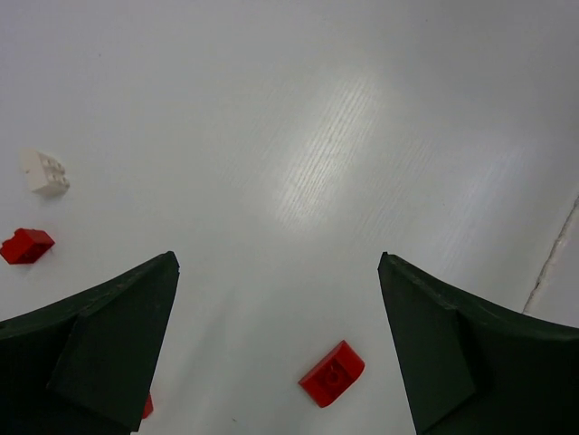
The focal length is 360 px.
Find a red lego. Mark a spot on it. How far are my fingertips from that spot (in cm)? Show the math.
Where the fingertips would meet: pixel (276, 262), depth ≈ 14.9 cm
Red lego: pixel (336, 372), depth ≈ 33.7 cm
Forward = object depth - fingertip depth = 33.7 - 14.9 = 18.8 cm
Right of the fingertips ≈ 4.9 cm
Down from the fingertips ≈ 12.8 cm
Total distance = sqrt(forward^2 + right^2 + down^2) = sqrt(18.8^2 + 4.9^2 + 12.8^2) = 23.3 cm
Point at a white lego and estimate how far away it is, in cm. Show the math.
Location: (47, 180)
Edge pixels: (37, 151), (52, 195)
Size in the image = sqrt((52 - 37)^2 + (195 - 151)^2) = 46 px
Actual size ≈ 4.5 cm
Distance = focal length * actual size / size in the image = 360 * 4.5 / 46 = 35.2 cm
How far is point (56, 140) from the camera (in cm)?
38.1
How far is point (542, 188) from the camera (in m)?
0.376
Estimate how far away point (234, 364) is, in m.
0.359
